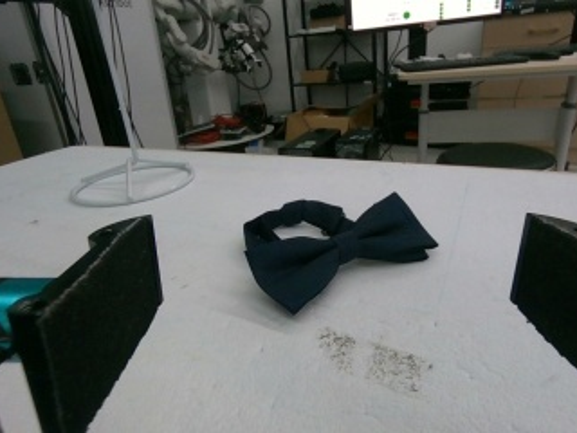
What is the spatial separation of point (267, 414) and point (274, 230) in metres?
0.168

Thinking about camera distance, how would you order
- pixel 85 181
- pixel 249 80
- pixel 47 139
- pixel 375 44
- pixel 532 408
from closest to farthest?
1. pixel 532 408
2. pixel 85 181
3. pixel 47 139
4. pixel 375 44
5. pixel 249 80

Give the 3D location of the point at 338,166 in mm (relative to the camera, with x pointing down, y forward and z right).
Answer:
(-56, 445, 56)

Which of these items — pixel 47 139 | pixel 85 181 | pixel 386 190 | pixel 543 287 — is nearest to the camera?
pixel 543 287

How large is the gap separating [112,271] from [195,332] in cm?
14.3

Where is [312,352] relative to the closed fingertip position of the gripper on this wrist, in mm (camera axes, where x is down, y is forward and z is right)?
(58, 73, 1)

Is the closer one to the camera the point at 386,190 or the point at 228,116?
the point at 386,190

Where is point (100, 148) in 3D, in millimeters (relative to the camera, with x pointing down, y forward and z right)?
(-113, 658, -316)

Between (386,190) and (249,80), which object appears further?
(249,80)

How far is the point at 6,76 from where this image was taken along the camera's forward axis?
214.9 cm

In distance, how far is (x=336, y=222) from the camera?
282 mm

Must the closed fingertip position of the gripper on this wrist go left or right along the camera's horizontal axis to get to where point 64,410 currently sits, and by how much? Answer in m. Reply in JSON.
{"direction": "left", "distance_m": 0.044}

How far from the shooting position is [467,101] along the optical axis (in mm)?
2270

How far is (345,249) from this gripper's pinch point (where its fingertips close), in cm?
12.6

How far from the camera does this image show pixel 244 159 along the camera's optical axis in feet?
1.668

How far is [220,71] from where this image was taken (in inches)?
128.25

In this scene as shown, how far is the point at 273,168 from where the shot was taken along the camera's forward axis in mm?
463

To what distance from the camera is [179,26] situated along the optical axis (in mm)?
2834

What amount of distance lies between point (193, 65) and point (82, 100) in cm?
135.3

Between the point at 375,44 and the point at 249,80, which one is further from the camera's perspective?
the point at 249,80

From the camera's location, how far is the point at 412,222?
0.259 metres

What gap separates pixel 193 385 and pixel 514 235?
0.745 ft

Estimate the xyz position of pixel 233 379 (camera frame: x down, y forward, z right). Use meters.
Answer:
(0.073, 0.175, -0.025)

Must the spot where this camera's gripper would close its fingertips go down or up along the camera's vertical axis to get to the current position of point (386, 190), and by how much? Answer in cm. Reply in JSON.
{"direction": "up", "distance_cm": 3.1}

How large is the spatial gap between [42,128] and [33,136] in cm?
10.9

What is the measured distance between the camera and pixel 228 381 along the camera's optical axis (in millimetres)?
174

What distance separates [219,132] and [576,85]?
2368 millimetres
